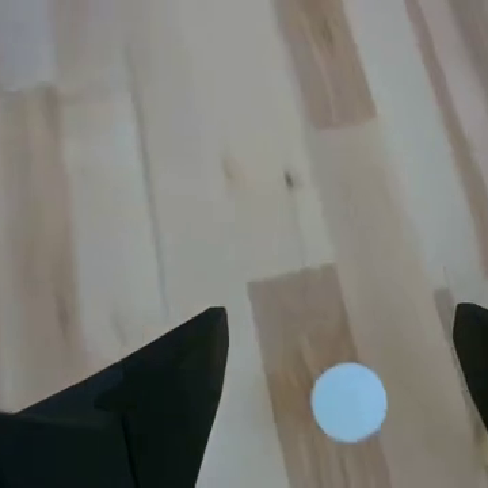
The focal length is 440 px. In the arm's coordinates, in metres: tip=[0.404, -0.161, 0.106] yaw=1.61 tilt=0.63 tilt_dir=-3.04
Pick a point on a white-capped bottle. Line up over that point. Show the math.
White-capped bottle: pixel (349, 401)
Going straight down, the gripper lands at: (329, 349)
Error right in the picture ≈ 0.005 m
Error up in the picture ≈ -0.021 m
Picture right, in the arm's axes = (cos(yaw), sin(yaw)) = (cos(1.61), sin(1.61)) = (-0.039, 0.999)
Picture up, in the arm's axes = (-sin(yaw), cos(yaw)) = (-0.999, -0.039)
Move = error right × picture right + error up × picture up = 0.005 × (-0.039, 0.999) + (-0.021) × (-0.999, -0.039) = (0.021, 0.006) m
Target = tip + move = (0.404, -0.161) + (0.021, 0.006) = (0.425, -0.155) m
Length of the move = √(0.021² + 0.006²) = 0.022 m
Lined up to begin with (within 0.02 m)? 0.022 ≥ 0.02, so no
